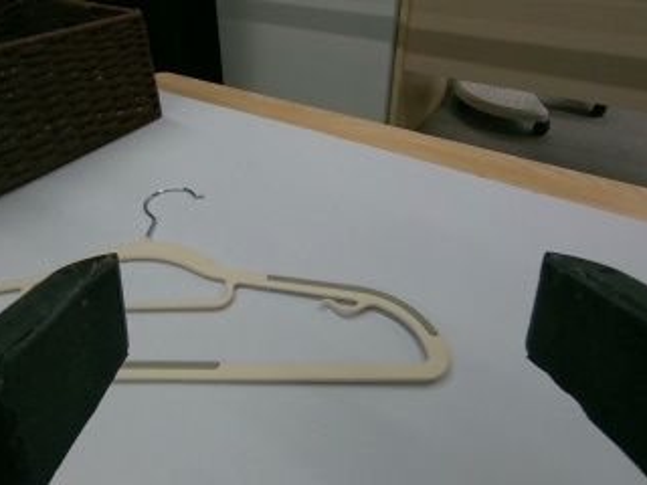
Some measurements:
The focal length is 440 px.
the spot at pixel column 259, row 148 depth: 46 centimetres
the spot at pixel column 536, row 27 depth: 123 centimetres
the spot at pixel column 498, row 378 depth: 26 centimetres
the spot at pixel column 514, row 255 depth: 34 centimetres
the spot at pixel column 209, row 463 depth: 21 centimetres
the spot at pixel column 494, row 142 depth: 174 centimetres
